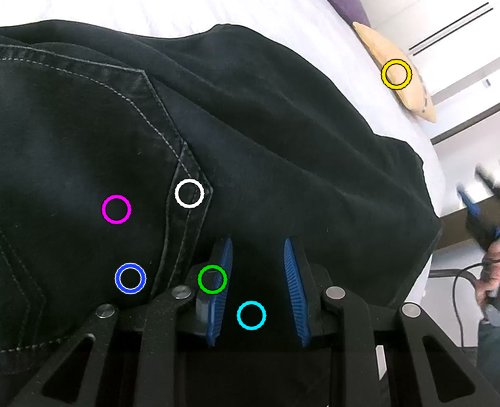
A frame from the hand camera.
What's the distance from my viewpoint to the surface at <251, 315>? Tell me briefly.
Approximately 12.0 cm.
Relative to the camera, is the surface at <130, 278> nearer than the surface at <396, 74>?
Yes
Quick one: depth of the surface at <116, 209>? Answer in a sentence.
I'd say 9.2 cm.
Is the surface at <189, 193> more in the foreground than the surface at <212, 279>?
No
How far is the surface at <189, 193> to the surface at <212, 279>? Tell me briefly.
Around 4.3 cm.
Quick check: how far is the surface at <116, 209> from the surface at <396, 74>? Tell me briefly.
Just about 85.6 cm.
